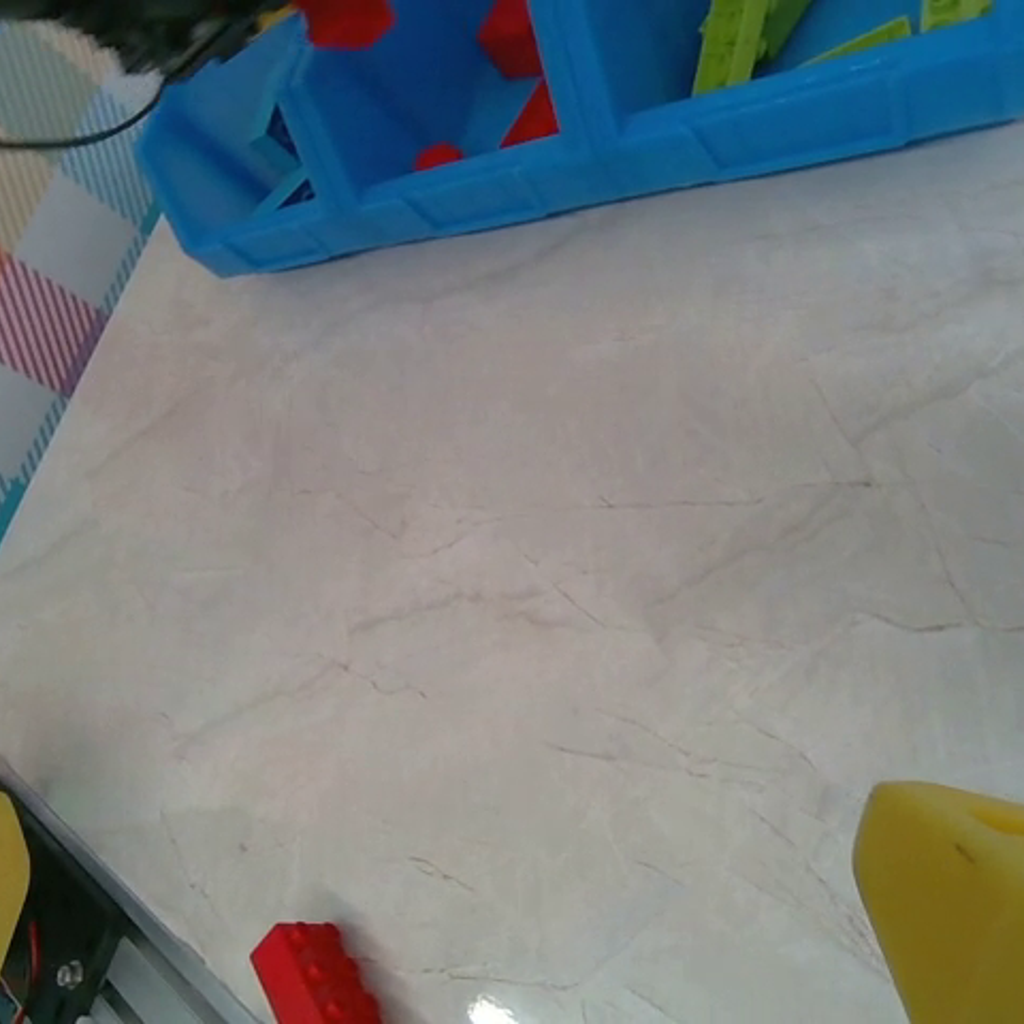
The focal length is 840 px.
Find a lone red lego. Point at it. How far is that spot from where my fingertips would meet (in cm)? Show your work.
Where the fingertips would meet: at (436, 831), depth ≈ 9.3 cm
Lone red lego: at (308, 971), depth ≈ 31.5 cm
Ahead = object depth - fingertip depth = 31.5 - 9.3 = 22.2 cm
Right of the fingertips ≈ -4.5 cm
Down from the fingertips ≈ 13.8 cm
Straight-line distance = sqrt(ahead^2 + right^2 + down^2) = sqrt(22.2^2 + (-4.5)^2 + 13.8^2) = 26.5 cm
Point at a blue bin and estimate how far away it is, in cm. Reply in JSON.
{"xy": [647, 137], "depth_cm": 33.5}
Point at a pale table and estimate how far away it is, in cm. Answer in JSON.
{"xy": [647, 534], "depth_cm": 33.0}
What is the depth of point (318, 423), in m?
0.48
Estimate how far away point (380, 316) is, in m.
0.49
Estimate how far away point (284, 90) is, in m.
0.42
